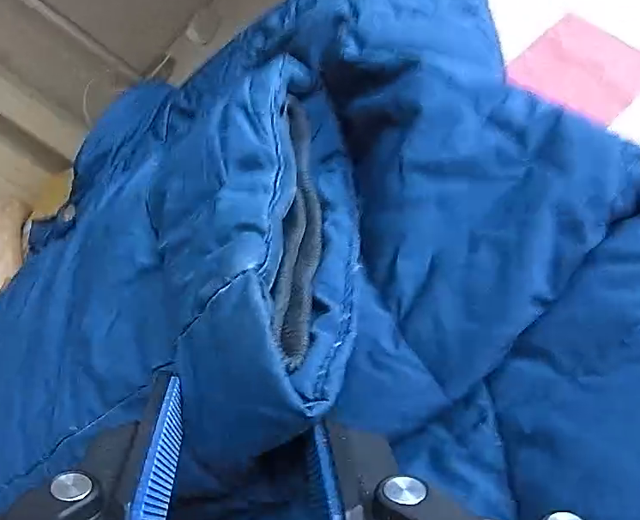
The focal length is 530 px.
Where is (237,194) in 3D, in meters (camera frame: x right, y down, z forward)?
(-0.022, -0.017, 0.139)

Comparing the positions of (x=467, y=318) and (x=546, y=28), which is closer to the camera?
(x=467, y=318)

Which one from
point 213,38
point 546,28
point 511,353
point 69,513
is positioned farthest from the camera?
point 213,38

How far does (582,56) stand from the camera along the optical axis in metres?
0.166

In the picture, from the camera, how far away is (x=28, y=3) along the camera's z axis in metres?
0.750

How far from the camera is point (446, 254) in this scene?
133 mm

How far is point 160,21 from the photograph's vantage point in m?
0.920

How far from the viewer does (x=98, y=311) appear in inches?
6.37

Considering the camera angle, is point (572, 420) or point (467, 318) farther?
point (467, 318)

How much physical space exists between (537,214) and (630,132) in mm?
55

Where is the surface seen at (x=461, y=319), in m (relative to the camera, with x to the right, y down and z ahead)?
(0.034, 0.014, 0.123)

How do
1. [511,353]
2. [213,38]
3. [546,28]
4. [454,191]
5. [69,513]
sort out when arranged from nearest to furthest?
[69,513] → [511,353] → [454,191] → [546,28] → [213,38]

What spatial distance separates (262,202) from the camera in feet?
0.444

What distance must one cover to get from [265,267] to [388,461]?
0.174 feet

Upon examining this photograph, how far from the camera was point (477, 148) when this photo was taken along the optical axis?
5.43 inches

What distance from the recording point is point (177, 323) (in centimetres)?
12.8

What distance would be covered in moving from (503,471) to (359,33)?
0.472 feet

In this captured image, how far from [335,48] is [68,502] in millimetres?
163

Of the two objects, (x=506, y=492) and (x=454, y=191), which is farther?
(x=454, y=191)

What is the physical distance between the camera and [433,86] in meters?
0.149

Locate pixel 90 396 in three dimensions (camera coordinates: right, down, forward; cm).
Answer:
(-6.8, 4.2, 14.6)

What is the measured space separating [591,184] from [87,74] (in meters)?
1.032

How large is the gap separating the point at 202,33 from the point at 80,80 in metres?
0.320
